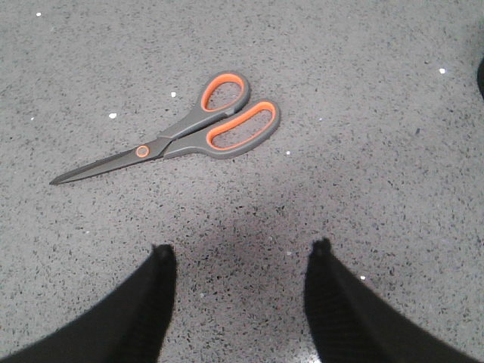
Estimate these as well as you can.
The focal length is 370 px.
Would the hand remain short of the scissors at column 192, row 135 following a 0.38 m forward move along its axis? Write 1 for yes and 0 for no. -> 0
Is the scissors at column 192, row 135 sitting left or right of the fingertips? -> left
